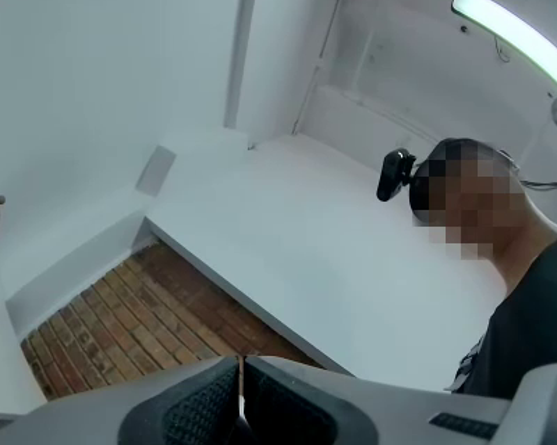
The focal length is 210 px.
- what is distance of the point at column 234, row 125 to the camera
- 117 centimetres
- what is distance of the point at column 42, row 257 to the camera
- 44 centimetres
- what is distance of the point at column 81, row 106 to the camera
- 47 centimetres
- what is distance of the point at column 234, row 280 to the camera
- 69 centimetres
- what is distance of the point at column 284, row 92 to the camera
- 143 centimetres
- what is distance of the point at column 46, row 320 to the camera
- 44 centimetres
